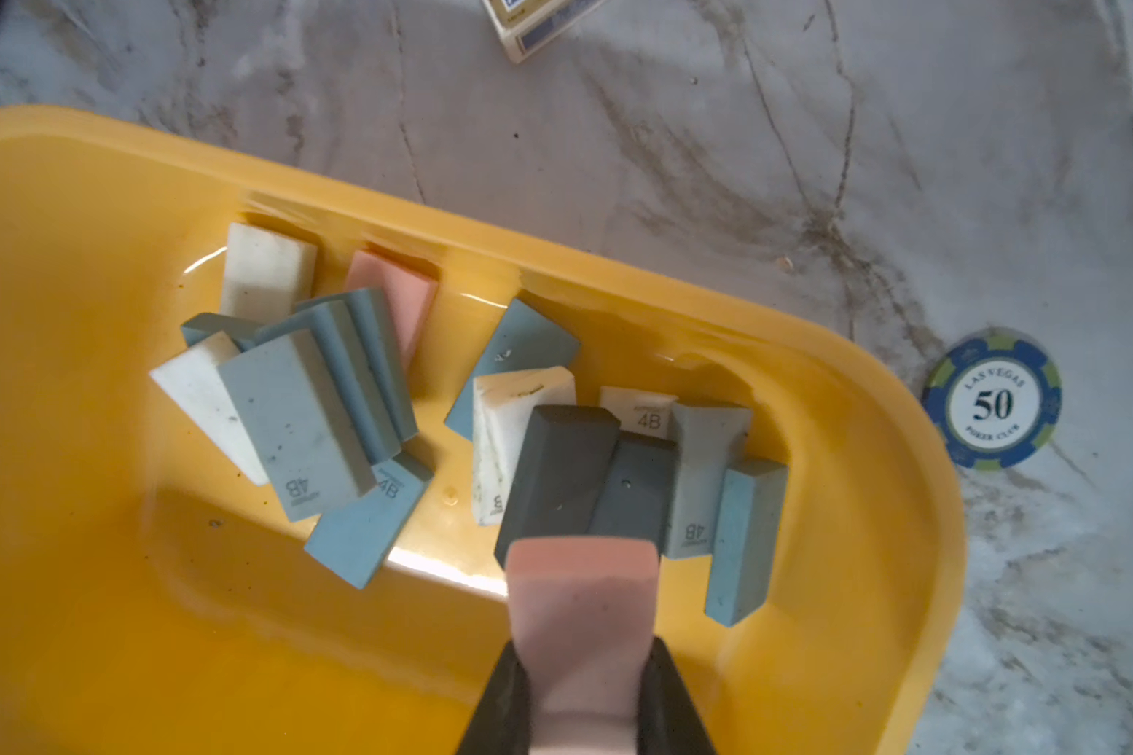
Horizontally speaking, is the grey eraser at [277, 380] between the pink eraser at [583, 583] and the right edge of the image? Answer: no
In pixel coordinates with the origin at the top-left and y increasing downward, which has the larger y value: the pink eraser at [583, 583] or the grey eraser at [277, 380]? Answer: the pink eraser
Which direction, right or left, is a sideways-moving arm going if it passes over the dark eraser at [573, 434] before the grey eraser at [277, 380]? Answer: left
If the dark eraser at [573, 434] were perfectly sharp in this shot, would any blur on the pink eraser at [583, 583] come from it being in front of the focus or behind the focus? Answer: in front of the focus
To push the shallow yellow tray at [140, 668] off the nearer of the photo's left and right edges, which side of it do I poke, right or left? Answer: right
Is `depth(the pink eraser at [583, 583]) - depth(the grey eraser at [277, 380])` negative or positive? Answer: negative
